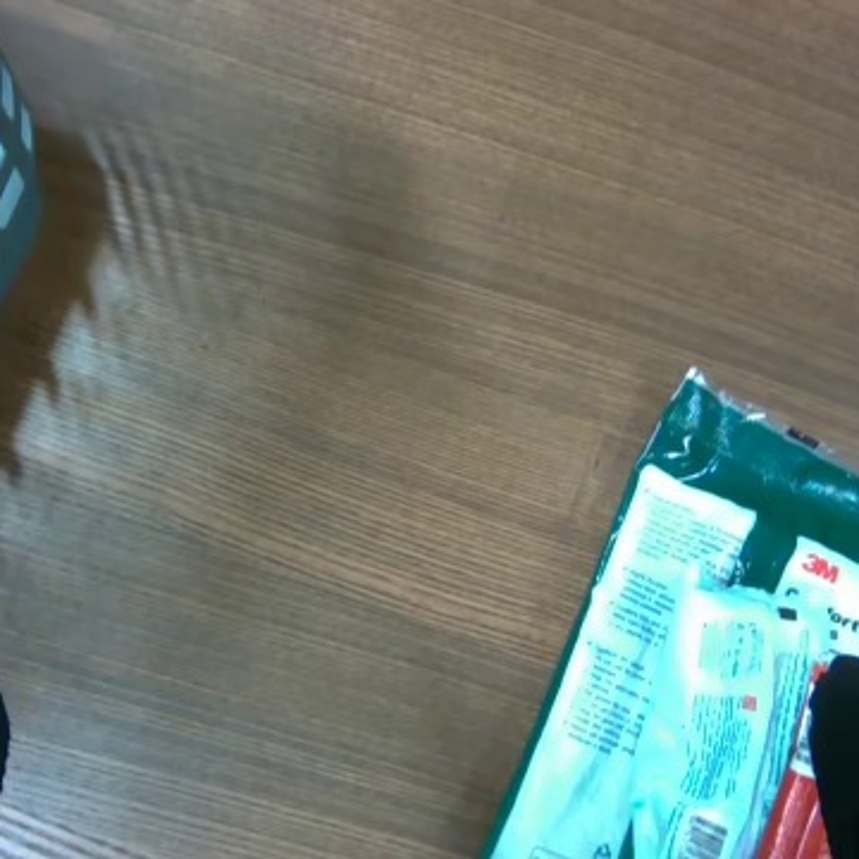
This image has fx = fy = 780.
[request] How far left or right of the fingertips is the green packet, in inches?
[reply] right: 5.6
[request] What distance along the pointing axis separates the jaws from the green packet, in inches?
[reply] 8.1
